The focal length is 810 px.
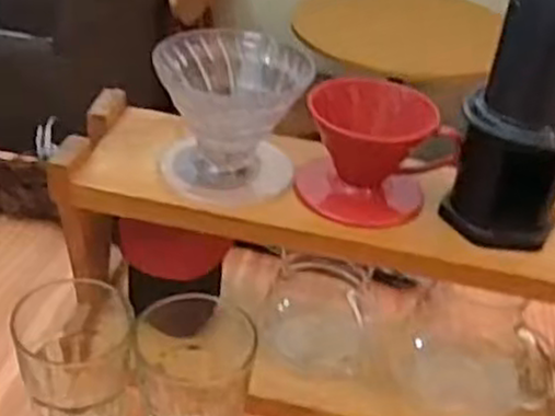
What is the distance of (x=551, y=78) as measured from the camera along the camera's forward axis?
20.53 inches

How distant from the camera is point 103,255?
2.337 ft

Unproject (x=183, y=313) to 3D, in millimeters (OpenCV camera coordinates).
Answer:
(-83, 92, 708)

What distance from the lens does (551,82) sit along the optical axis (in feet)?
1.720

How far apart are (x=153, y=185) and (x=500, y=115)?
248 mm

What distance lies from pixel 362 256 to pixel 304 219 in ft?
0.167

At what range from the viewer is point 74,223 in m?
0.627

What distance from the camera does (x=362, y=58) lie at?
2.196m

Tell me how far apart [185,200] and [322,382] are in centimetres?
20.5

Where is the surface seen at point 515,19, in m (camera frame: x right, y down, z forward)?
(0.148, -0.118, 0.515)

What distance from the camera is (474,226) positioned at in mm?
586

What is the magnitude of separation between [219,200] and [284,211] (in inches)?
1.94

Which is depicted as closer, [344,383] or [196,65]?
[196,65]

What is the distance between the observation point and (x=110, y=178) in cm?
58.7

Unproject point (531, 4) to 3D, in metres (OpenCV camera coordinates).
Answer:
(0.154, -0.124, 0.501)

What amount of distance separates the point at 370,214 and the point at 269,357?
16.0 centimetres

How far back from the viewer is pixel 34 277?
0.778 metres

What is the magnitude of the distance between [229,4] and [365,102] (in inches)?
73.93

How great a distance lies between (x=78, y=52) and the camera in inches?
78.28

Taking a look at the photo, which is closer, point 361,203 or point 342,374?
point 361,203
